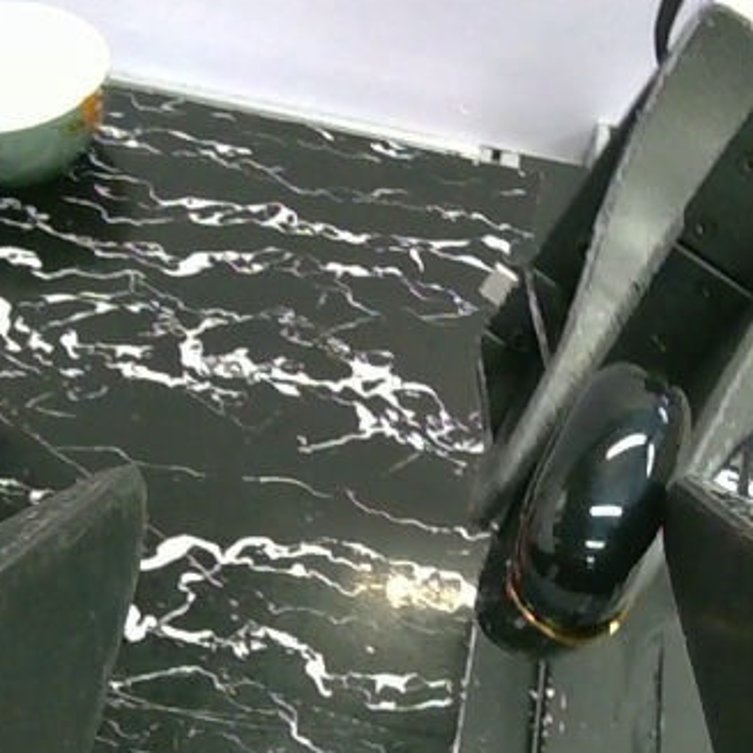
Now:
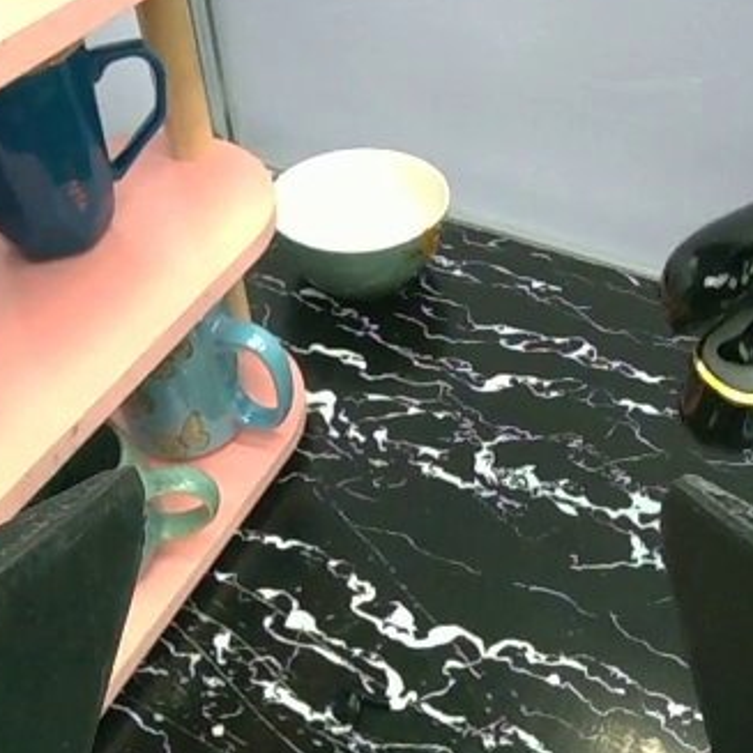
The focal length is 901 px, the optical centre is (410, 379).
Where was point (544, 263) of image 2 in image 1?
[228, 124]
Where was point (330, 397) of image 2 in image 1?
[2, 305]
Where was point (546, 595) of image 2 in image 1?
[278, 484]
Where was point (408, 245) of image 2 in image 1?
[66, 117]
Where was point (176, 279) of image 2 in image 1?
out of view
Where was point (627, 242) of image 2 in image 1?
[314, 92]
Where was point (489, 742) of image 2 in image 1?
[241, 650]
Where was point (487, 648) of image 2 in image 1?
[223, 553]
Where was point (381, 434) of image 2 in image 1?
[69, 339]
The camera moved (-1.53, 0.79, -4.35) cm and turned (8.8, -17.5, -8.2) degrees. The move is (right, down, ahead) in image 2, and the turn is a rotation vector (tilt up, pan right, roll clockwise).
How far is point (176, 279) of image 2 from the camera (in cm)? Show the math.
In image 1: out of view, so can't triangulate
Depth: about 48.6 cm
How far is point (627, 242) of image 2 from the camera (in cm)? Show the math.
In image 1: (314, 92)
Lens distortion: small
With the camera's turn undone = (314, 92) rotated by (-8.8, 17.5, 8.2) degrees = (622, 244)
Shift in x = 622 - 627 = -5 px, too small to triangulate
Depth: about 86.6 cm
